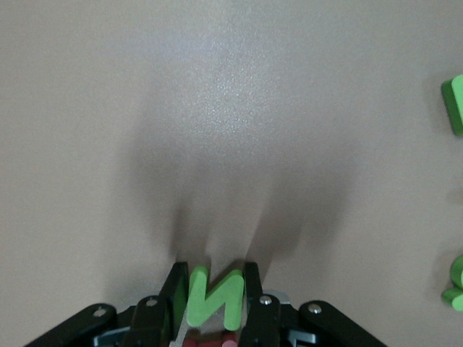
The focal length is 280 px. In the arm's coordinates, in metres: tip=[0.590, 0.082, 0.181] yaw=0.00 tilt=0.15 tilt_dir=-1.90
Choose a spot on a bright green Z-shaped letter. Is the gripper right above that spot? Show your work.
Bright green Z-shaped letter: pixel (216, 297)
Going straight down, the gripper lands at: (214, 276)
Gap right in the picture ≈ 0.002 m
Gap up in the picture ≈ -0.002 m
Picture right, in the arm's axes = (cos(yaw), sin(yaw)) = (cos(0.00), sin(0.00)) = (1.000, 0.000)
Picture up, in the arm's axes = (-sin(yaw), cos(yaw)) = (0.000, 1.000)
Move = gap right * picture right + gap up * picture up = 0.002 * (1.000, 0.000) + (-0.002) * (0.000, 1.000) = (0.002, -0.002) m
New position = tip + move = (0.590, 0.082) + (0.002, -0.002) = (0.592, 0.080) m
Length of the move = sqrt(0.002^2 + (-0.002)^2) = 0.003 m
Lined up (within 0.02 m)? 0.003 < 0.02, so yes
